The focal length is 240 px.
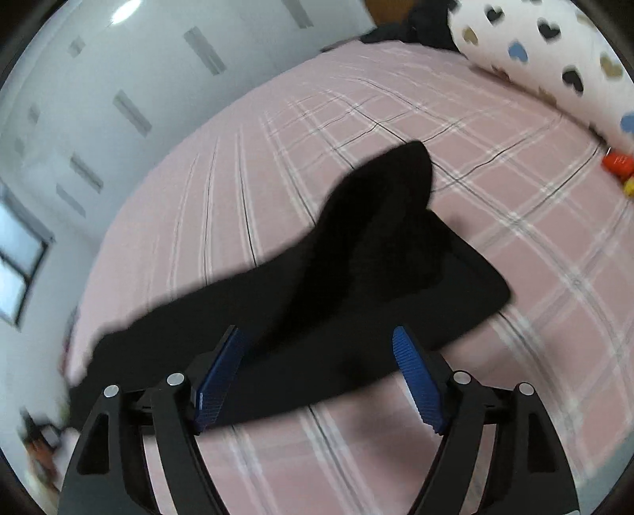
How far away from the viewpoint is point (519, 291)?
0.481 feet

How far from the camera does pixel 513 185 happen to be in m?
0.19

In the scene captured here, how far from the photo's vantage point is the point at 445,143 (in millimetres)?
258

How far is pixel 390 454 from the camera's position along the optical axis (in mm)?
130

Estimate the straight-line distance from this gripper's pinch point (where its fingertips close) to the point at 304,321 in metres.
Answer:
0.08

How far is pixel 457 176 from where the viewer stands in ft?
0.74

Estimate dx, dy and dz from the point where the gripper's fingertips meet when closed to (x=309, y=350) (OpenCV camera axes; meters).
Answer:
(-0.007, 0.033, 0.066)

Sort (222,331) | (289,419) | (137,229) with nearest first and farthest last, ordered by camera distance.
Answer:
1. (289,419)
2. (222,331)
3. (137,229)

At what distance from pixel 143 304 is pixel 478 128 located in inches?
23.87

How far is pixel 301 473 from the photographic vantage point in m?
0.14

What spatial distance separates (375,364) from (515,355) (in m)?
0.11

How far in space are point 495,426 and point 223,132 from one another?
0.85 metres

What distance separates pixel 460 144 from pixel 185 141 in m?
1.09

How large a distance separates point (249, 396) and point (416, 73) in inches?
26.09

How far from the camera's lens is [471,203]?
204 mm

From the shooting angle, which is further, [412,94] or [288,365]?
[412,94]

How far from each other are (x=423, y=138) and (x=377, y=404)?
1.043 feet

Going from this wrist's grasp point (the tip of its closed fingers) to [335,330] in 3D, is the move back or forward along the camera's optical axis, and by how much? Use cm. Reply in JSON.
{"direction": "forward", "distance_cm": 6.6}

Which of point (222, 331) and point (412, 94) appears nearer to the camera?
point (222, 331)

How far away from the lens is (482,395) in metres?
0.06

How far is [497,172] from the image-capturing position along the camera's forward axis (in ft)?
0.68

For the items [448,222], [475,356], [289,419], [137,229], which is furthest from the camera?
[137,229]

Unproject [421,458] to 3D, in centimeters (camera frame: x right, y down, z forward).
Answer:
(7.3, 13.4, 11.9)

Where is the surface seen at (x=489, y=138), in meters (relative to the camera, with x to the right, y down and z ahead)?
(0.231, -0.173, 0.234)

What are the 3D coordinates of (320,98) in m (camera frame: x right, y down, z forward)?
(0.008, -0.386, 0.467)

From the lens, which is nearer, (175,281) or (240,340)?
(240,340)

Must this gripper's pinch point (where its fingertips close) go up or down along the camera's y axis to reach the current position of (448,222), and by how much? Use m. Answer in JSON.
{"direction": "up", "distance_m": 0.079}
